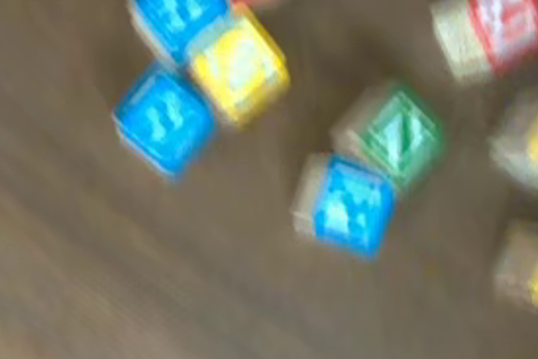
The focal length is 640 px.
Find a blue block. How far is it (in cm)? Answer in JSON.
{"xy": [354, 208], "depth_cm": 27.5}
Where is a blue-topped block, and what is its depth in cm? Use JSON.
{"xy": [179, 2], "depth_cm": 25.5}
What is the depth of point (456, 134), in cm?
30.7
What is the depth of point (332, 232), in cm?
27.5
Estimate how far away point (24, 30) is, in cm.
27.8
